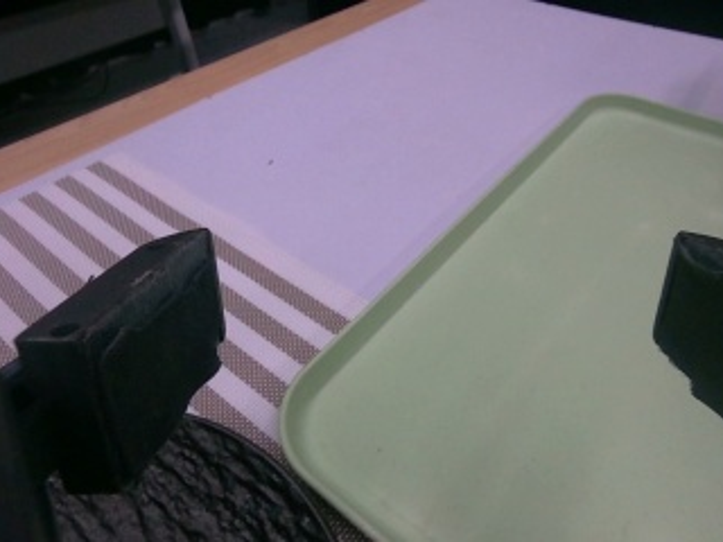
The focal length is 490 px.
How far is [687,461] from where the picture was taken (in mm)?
185

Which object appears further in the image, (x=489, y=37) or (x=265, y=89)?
(x=489, y=37)

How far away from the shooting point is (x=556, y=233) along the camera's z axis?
28.3 cm

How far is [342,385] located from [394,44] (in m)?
0.406

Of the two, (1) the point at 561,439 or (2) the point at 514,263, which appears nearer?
(1) the point at 561,439

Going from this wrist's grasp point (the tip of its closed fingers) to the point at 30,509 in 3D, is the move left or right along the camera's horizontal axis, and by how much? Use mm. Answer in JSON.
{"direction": "left", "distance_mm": 49}

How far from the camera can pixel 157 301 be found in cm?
7.6

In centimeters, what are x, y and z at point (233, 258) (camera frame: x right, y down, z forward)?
(-7.3, -0.7, 28.9)

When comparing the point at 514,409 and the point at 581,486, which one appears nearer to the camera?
the point at 581,486

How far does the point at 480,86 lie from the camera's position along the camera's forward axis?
1.409 feet

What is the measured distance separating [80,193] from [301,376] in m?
0.227

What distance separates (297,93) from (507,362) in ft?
1.023

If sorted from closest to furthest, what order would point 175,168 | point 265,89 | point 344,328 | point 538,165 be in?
point 344,328 → point 538,165 → point 175,168 → point 265,89

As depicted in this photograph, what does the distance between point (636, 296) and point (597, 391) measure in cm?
6.8

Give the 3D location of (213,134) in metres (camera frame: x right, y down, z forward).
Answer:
(-0.113, -0.106, 0.389)

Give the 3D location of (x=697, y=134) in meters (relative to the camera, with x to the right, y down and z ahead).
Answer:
(0.258, -0.106, 0.355)

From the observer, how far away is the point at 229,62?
0.527m

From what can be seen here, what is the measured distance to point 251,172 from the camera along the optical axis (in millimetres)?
349

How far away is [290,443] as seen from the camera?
0.194 m

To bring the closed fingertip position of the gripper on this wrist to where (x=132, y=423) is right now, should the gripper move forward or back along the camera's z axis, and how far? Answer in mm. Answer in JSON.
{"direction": "back", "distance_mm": 41}

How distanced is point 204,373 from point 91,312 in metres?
0.025

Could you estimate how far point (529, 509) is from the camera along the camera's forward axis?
0.177 meters

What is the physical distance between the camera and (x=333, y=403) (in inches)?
8.47

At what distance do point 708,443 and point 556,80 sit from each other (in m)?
0.349

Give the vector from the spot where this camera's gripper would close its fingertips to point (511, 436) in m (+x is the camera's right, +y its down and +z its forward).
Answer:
(0.042, 0.067, 0.088)

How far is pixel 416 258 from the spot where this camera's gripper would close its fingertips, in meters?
0.150

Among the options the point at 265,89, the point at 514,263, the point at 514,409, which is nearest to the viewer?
the point at 514,409
